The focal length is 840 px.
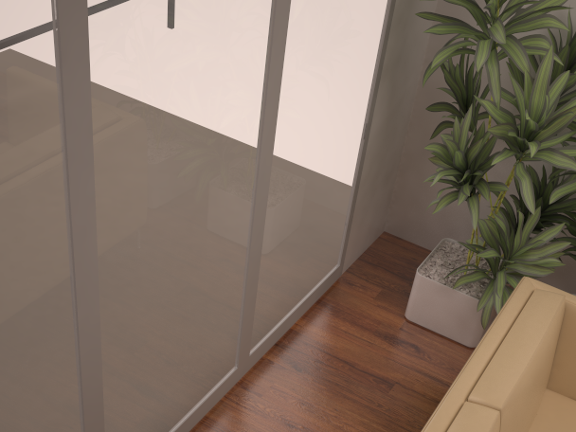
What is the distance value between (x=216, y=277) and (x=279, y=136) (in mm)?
593

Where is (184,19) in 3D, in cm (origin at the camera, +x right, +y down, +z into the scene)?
(-29, -55, 247)

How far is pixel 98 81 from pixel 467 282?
2391 mm

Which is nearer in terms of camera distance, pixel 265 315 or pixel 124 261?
pixel 124 261

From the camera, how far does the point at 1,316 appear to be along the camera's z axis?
2198 mm

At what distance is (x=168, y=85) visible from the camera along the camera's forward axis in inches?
99.1

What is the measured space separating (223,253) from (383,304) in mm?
1534

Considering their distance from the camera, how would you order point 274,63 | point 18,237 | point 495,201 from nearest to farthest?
point 18,237, point 274,63, point 495,201

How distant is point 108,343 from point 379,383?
169 cm

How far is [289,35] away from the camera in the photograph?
3081 millimetres

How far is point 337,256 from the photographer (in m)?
4.50

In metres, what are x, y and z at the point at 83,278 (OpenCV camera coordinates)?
(-0.60, 0.18, 2.46)

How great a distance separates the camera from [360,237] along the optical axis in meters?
4.75

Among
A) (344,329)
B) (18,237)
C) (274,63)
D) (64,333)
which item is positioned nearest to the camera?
(18,237)

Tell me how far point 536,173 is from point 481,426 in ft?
6.06

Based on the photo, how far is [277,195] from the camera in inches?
138

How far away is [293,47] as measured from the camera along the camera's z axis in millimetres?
3142

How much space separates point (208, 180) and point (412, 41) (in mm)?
1772

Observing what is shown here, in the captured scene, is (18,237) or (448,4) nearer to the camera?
(18,237)

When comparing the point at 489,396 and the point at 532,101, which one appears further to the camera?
the point at 532,101

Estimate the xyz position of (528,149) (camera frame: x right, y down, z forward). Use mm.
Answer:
(1021, -279, 3619)

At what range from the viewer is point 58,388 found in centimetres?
255

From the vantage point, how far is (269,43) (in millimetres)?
2970
